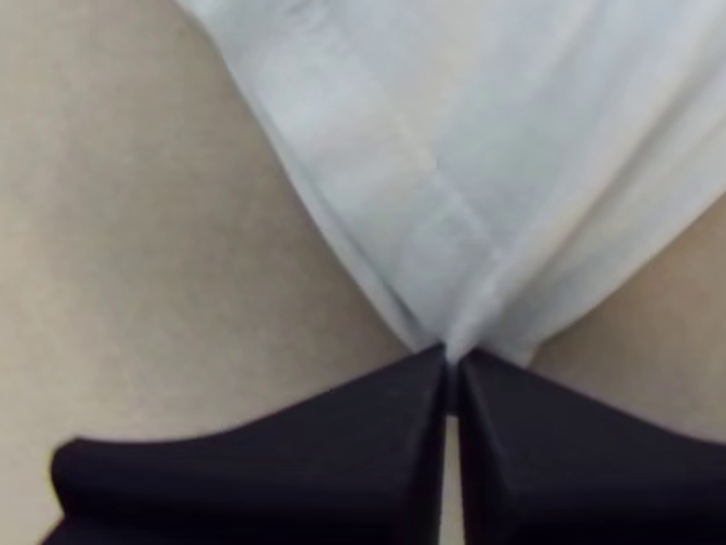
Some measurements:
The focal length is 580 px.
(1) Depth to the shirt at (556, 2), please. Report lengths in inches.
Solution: 4.0 inches
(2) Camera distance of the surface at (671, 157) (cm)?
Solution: 10.5 centimeters
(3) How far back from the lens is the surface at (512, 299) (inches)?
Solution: 4.5 inches
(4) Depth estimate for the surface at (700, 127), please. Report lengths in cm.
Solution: 10.2 centimeters
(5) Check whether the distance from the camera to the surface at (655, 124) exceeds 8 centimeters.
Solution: Yes
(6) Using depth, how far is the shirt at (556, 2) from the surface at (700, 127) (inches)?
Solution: 1.6 inches
